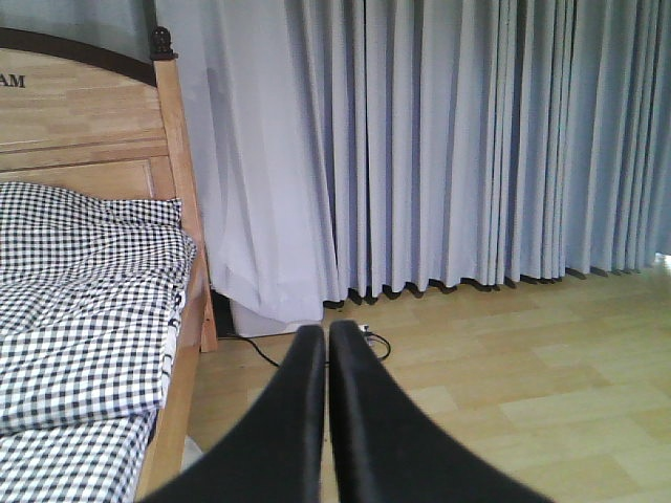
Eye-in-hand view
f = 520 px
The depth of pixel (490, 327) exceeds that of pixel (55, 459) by 1.21 meters.
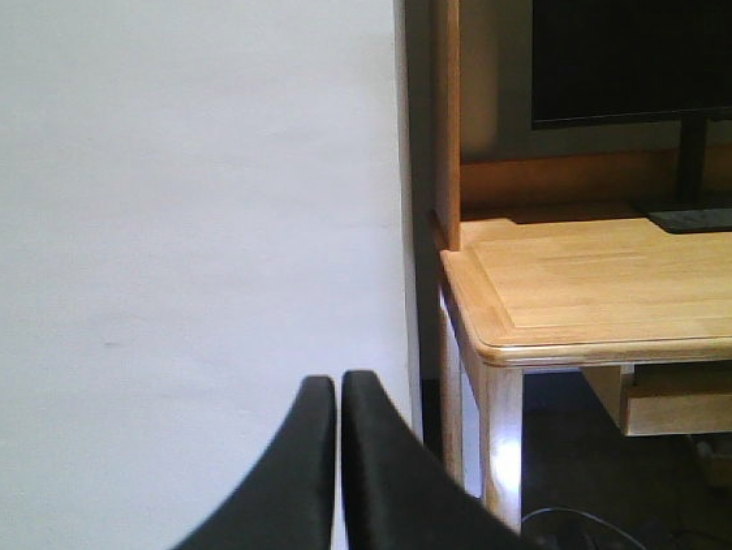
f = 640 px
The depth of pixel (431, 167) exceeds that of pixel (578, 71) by 0.19 meters.
